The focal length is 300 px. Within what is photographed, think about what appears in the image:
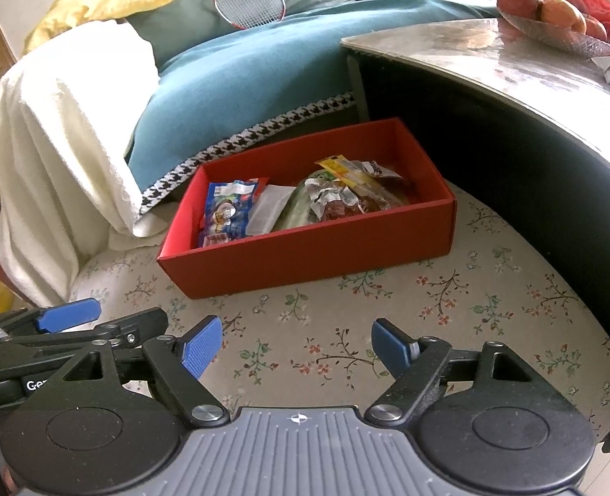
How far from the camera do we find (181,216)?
0.330 metres

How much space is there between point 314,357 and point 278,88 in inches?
13.81

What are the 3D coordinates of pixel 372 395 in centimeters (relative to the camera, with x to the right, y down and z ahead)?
(5.5, 11.8, 21.7)

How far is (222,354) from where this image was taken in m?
0.271

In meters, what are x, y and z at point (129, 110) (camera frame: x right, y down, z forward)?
(-0.282, -0.224, 0.393)

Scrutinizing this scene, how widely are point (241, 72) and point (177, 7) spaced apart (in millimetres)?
607

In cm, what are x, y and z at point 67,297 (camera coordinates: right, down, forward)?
(-43.3, 8.8, 42.2)

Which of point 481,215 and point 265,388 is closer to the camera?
point 265,388

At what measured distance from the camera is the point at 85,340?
0.362ft

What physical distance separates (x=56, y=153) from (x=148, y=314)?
31.6 cm

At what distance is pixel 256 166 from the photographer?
0.405m

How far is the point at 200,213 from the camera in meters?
0.376

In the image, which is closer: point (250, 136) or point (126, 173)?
point (126, 173)

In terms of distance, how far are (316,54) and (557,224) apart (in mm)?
384

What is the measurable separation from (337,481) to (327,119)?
0.478 meters

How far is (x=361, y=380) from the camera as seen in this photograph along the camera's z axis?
22.8cm

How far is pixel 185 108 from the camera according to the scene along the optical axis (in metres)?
0.364

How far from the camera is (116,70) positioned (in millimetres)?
374

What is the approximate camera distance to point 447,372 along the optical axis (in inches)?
3.19

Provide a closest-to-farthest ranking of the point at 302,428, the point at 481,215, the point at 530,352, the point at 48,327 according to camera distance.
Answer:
the point at 302,428, the point at 48,327, the point at 530,352, the point at 481,215

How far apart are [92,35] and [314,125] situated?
0.463m

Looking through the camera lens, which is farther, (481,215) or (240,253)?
(481,215)

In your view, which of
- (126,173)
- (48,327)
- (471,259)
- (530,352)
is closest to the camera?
(48,327)
